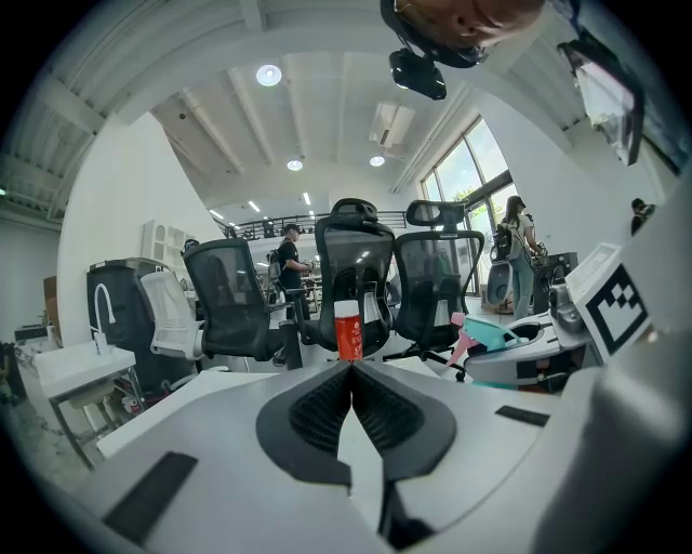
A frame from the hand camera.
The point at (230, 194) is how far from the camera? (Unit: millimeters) roughly 4817 mm
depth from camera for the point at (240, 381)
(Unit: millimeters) roughly 383 mm
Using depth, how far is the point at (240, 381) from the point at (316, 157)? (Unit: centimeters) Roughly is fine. roughly 635 cm
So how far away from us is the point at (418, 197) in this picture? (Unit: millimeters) roughly 4959 mm
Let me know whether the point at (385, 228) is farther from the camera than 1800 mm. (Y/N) N
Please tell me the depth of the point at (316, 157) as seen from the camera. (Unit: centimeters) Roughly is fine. roughly 483 cm
